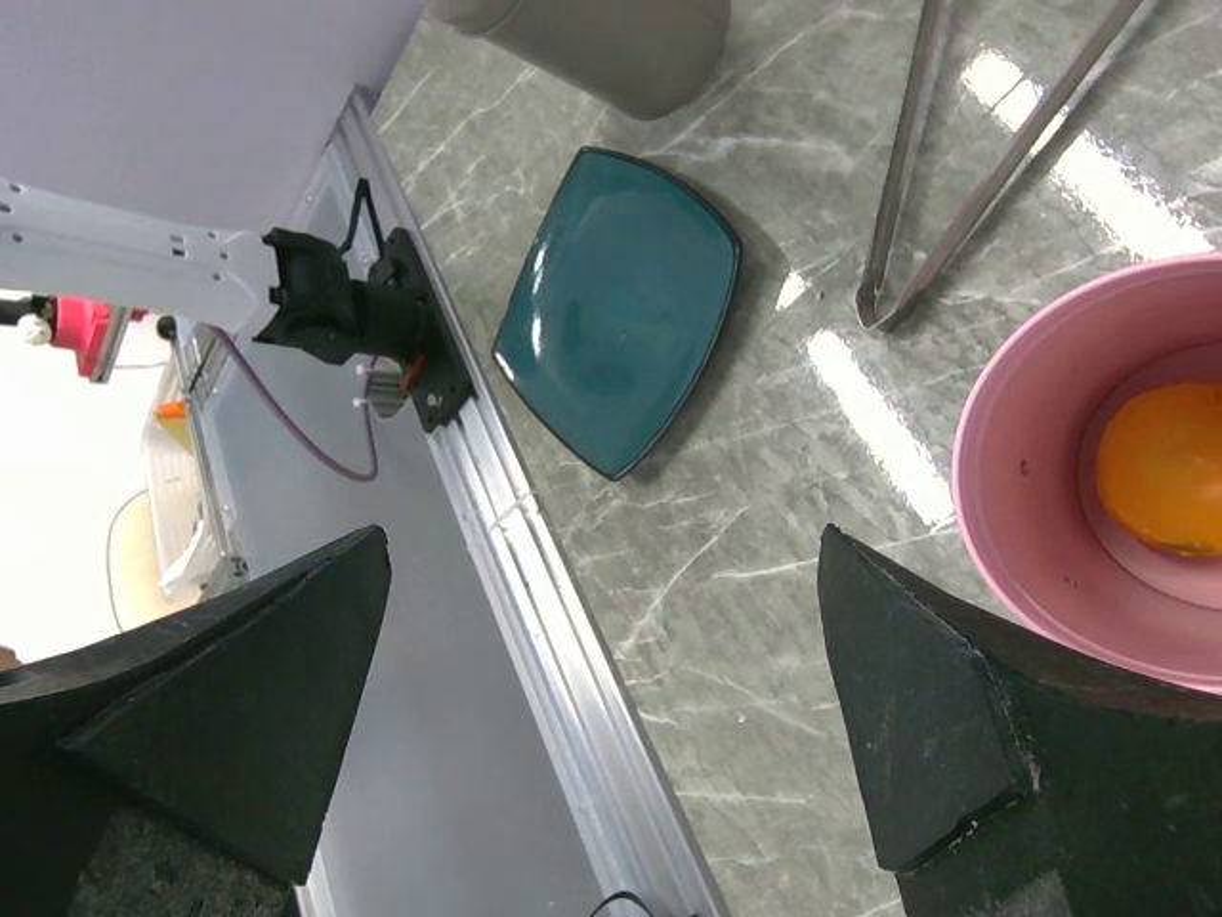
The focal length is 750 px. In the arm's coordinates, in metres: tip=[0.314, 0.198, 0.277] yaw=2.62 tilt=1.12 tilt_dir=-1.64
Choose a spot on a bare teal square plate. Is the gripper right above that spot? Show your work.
Bare teal square plate: at (631, 272)
Going straight down, the gripper lands at: (1009, 523)
Gap right in the image: about -0.218 m
Gap up in the image: about 0.160 m
Image right, in the arm's axes = (cos(yaw), sin(yaw)) = (cos(2.62), sin(2.62)) = (-0.867, 0.498)
Image up, in the arm's axes = (-sin(yaw), cos(yaw)) = (-0.498, -0.867)
Move = gap right * image right + gap up * image up = -0.218 * (-0.867, 0.498) + 0.160 * (-0.498, -0.867) = (0.109, -0.247) m
New position = tip + move = (0.314, 0.198) + (0.109, -0.247) = (0.423, -0.049) m
Distance to move = sqrt(0.109^2 + (-0.247)^2) = 0.270 m
Lined up (within 0.02 m)? 0.270 >= 0.02, so no
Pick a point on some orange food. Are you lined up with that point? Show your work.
Orange food: at (1159, 449)
Going straight down, the gripper lands at: (1009, 523)
Gap right in the image: about 0.064 m
Gap up in the image: about 0.029 m
Image right, in the arm's axes = (cos(yaw), sin(yaw)) = (cos(2.62), sin(2.62)) = (-0.867, 0.498)
Image up, in the arm's axes = (-sin(yaw), cos(yaw)) = (-0.498, -0.867)
Move = gap right * image right + gap up * image up = 0.064 * (-0.867, 0.498) + 0.029 * (-0.498, -0.867) = (-0.070, 0.007) m
New position = tip + move = (0.314, 0.198) + (-0.070, 0.007) = (0.244, 0.205) m
Distance to move = sqrt((-0.070)^2 + 0.007^2) = 0.070 m
Lined up (within 0.02 m)? 0.070 >= 0.02, so no
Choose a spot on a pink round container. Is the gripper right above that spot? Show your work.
Pink round container: at (1138, 329)
Going straight down, the gripper lands at: (1009, 523)
Gap right in the image: about 0.068 m
Gap up in the image: about 0.062 m
Image right, in the arm's axes = (cos(yaw), sin(yaw)) = (cos(2.62), sin(2.62)) = (-0.867, 0.498)
Image up, in the arm's axes = (-sin(yaw), cos(yaw)) = (-0.498, -0.867)
Move = gap right * image right + gap up * image up = 0.068 * (-0.867, 0.498) + 0.062 * (-0.498, -0.867) = (-0.090, -0.020) m
New position = tip + move = (0.314, 0.198) + (-0.090, -0.020) = (0.224, 0.178) m
Distance to move = sqrt((-0.090)^2 + (-0.020)^2) = 0.092 m
Lined up (within 0.02 m)? 0.092 >= 0.02, so no
